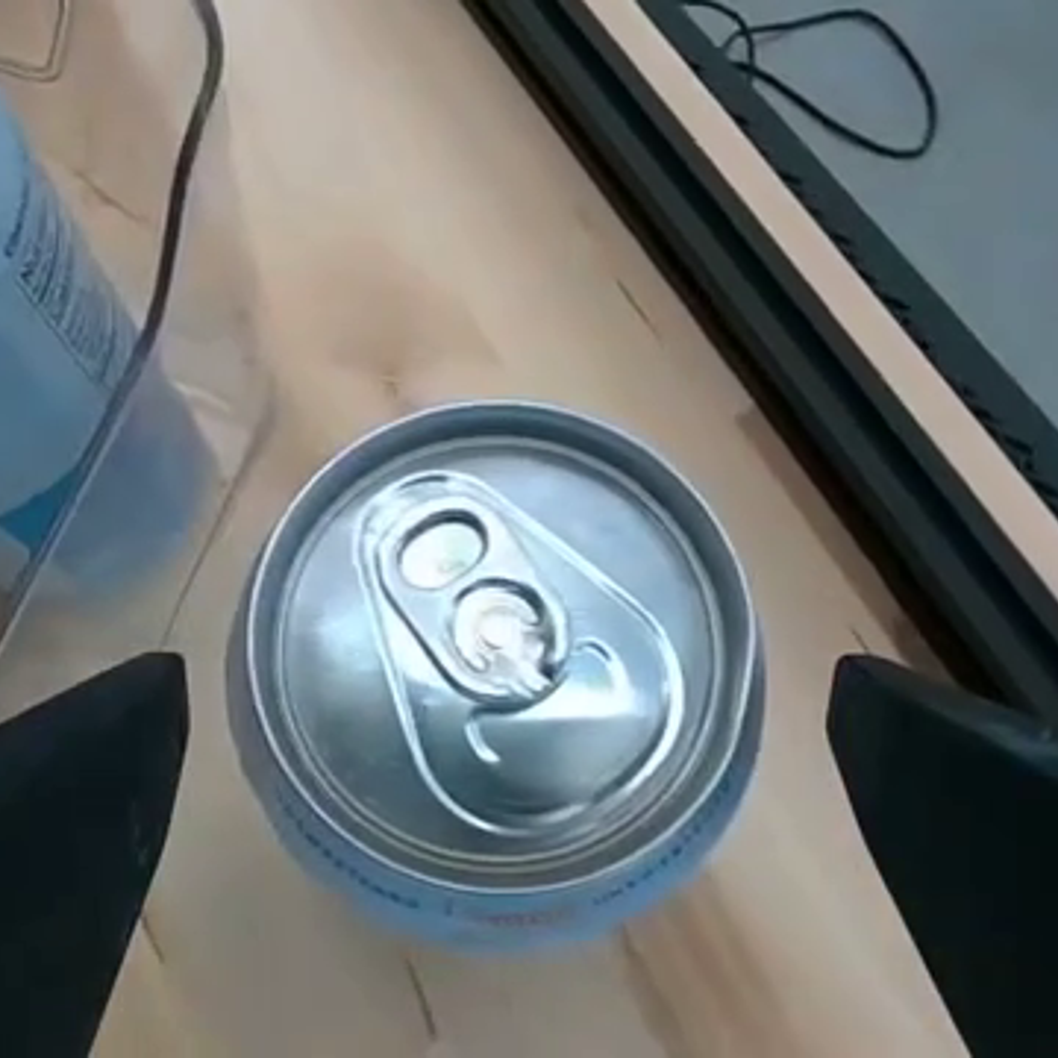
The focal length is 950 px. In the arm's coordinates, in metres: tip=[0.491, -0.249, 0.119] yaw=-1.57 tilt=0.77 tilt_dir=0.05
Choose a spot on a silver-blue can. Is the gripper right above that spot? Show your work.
Silver-blue can: at (501, 665)
Where the gripper would land: (508, 694)
Gap right in the image ≈ -0.001 m
Gap up in the image ≈ 0.000 m
Image right, in the arm's axes = (cos(yaw), sin(yaw)) = (cos(-1.57), sin(-1.57)) = (0.001, -1.000)
Image up, in the arm's axes = (-sin(yaw), cos(yaw)) = (1.000, 0.001)
Move = gap right × image right + gap up × image up = -0.001 × (0.001, -1.000) + 0.000 × (1.000, 0.001) = (0.000, 0.001) m
Goal = tip + move = (0.491, -0.249) + (0.000, 0.001) = (0.491, -0.248) m
Length of the move = √(0.000² + 0.001²) = 0.001 m
Lined up (within 0.02 m)? 0.001 < 0.02, so yes
